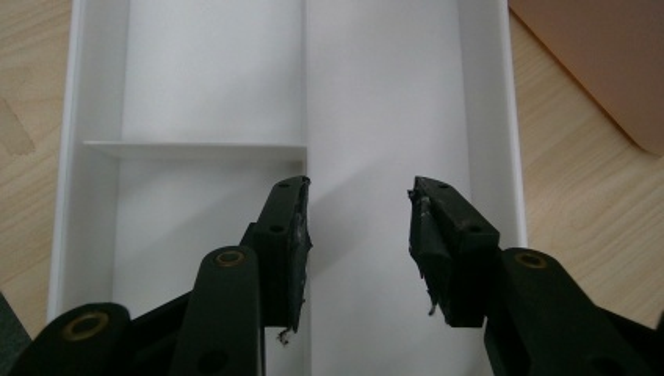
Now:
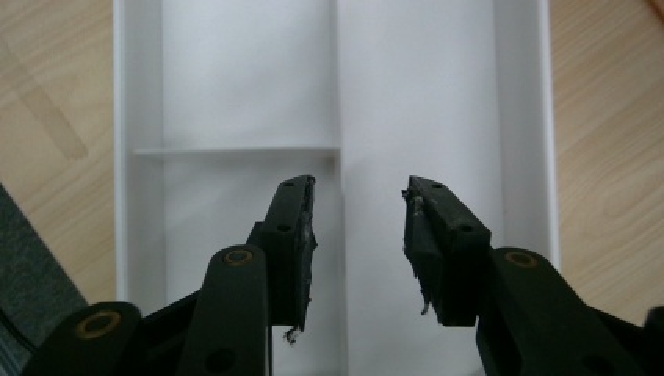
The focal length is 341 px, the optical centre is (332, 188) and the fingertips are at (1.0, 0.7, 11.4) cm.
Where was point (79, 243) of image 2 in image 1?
[13, 248]
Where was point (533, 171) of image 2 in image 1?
[500, 179]
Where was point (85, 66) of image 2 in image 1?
[41, 59]
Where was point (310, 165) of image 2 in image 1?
[276, 167]
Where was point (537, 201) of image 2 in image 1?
[506, 208]
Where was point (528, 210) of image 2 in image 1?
[498, 219]
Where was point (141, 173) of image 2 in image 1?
[91, 166]
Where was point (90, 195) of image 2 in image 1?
[32, 194]
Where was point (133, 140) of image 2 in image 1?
[85, 131]
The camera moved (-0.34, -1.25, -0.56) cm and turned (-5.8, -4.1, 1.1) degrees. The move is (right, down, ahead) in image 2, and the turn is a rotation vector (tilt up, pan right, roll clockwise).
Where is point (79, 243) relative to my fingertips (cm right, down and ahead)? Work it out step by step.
Match in image 1: (13, 248)
Lens distortion: small
Corrected for the turn = (13, 248) rotated by (5.8, 4.1, -1.1) degrees = (60, 216)
Shift in y = 216 - 243 = -27 px
Pixels from centre = 216 - 188 = 28 px
Depth = (focal length * move down - pixels from centre * move ahead) / shift = (341 * (-1.25) - 28 * (-0.56)) / (-27) = (-426.25 - (-15.68)) / (-27) = -410.57 / (-27) = 15.2 cm
Right of the camera = (x - centre x) * depth / focal length = (79 - 332) * 15.2 / 341 = -11.3 cm
Down from the camera = (y - centre y) * depth / focal length = (243 - 188) * 15.2 / 341 = 2.5 cm
Offset = (right, down, depth) - fingertips = (-11.3, 2.5, 15.2) - (1.0, 0.7, 11.4) = (-12.3, 1.8, 3.8) cm
Is that point where the fingertips would close? no
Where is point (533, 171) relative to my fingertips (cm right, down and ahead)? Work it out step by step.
Match in image 1: (500, 179)
Lens distortion: small
Corrected for the turn = (500, 179) rotated by (5.8, 4.1, -1.1) degrees = (533, 140)
Shift in y = 140 - 171 = -31 px
Pixels from centre = 140 - 188 = -48 px
Depth = (focal length * move down - pixels from centre * move ahead) / shift = (341 * (-1.25) - (-48) * (-0.56)) / (-31) = (-426.25 - 26.88) / (-31) = -453.13 / (-31) = 14.6 cm
Right of the camera = (x - centre x) * depth / focal length = (533 - 332) * 14.6 / 341 = 8.6 cm
Down from the camera = (y - centre y) * depth / focal length = (171 - 188) * 14.6 / 341 = -0.7 cm
Offset = (right, down, depth) - fingertips = (8.6, -0.7, 14.6) - (1.0, 0.7, 11.4) = (7.6, -1.4, 3.2) cm
Is that point where the fingertips would close? no
